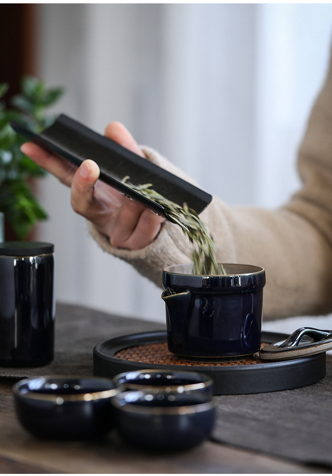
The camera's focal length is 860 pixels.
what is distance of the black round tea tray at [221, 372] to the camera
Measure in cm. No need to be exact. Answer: I'd say 65cm.
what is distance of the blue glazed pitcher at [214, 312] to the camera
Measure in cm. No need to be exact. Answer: I'd say 68cm.
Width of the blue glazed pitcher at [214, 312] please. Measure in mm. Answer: Looks like 77mm.
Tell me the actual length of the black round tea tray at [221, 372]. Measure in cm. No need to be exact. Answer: Around 18cm long.
